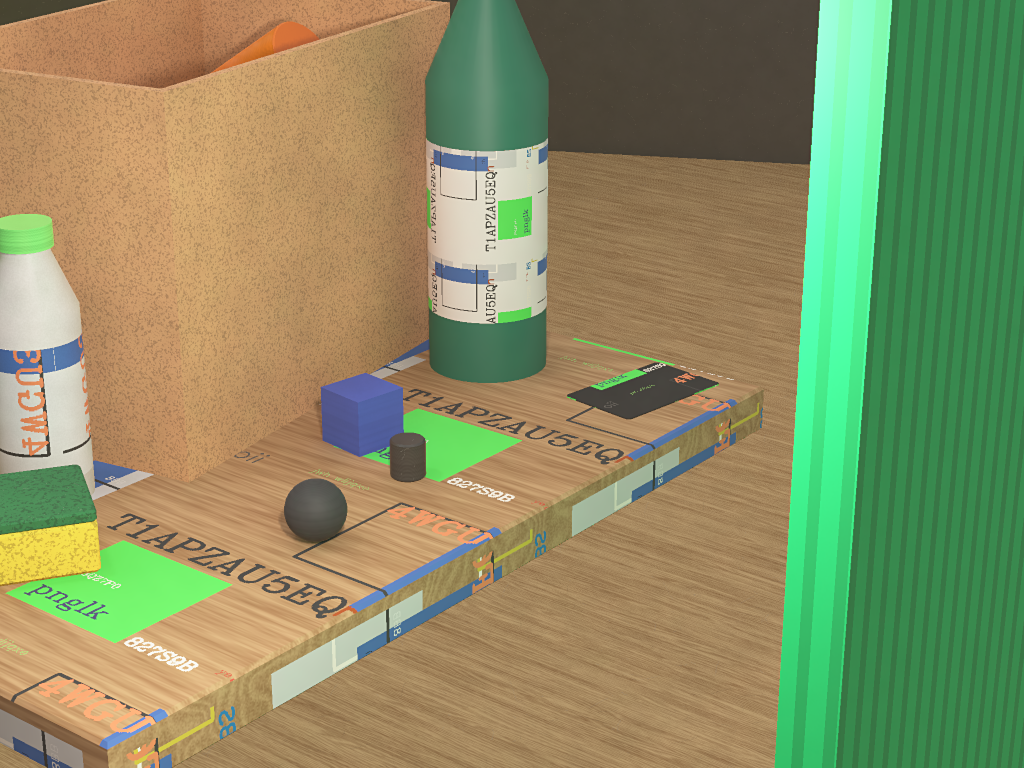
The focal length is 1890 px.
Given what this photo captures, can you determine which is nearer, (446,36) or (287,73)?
(287,73)

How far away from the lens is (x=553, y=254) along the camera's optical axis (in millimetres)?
3812

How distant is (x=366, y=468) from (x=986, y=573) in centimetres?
52.0

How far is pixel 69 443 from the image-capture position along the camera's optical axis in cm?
101.3

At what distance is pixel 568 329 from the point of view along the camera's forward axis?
133.56 inches

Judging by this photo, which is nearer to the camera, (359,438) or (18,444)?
(18,444)

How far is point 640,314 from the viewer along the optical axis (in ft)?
11.38

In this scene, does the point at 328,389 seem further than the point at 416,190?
No

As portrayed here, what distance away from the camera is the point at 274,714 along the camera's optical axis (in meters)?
2.17

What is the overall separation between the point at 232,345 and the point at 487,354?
18.7cm

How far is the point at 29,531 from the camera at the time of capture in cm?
93.2

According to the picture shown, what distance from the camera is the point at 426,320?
126.7cm

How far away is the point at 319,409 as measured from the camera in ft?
3.79

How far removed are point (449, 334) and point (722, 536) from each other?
4.806 ft

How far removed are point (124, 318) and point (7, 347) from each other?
0.242 feet

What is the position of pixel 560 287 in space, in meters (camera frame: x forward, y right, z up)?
(3.615, 0.093, 0.184)

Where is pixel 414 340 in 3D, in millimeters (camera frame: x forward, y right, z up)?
(1257, -65, 29)
